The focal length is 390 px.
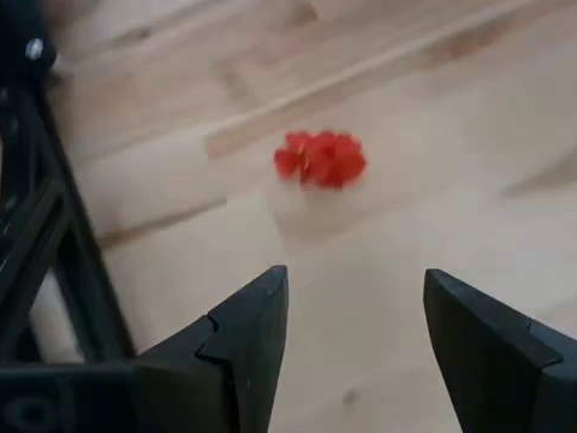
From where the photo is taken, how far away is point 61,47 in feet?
0.88

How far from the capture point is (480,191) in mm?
225

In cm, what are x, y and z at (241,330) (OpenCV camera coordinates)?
(-0.8, 2.0, 6.9)

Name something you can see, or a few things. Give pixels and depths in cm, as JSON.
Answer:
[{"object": "red bloom", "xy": [322, 159], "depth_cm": 22.8}]

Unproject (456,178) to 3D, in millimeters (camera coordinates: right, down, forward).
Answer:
(102, -23, 228)

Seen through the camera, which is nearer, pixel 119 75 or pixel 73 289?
pixel 73 289

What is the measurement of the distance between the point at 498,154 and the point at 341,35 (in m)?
0.12

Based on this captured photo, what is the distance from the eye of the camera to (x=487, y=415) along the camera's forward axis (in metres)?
0.07

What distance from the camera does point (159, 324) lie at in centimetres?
24.0

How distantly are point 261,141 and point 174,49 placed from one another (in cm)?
8.4

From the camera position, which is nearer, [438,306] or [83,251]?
[438,306]

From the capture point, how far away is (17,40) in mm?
241

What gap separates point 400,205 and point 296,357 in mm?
110

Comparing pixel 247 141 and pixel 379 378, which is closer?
pixel 379 378

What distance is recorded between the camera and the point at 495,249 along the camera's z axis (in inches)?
8.69

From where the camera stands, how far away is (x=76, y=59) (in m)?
0.27

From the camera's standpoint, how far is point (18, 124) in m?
0.23

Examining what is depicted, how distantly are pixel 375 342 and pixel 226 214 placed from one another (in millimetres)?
117
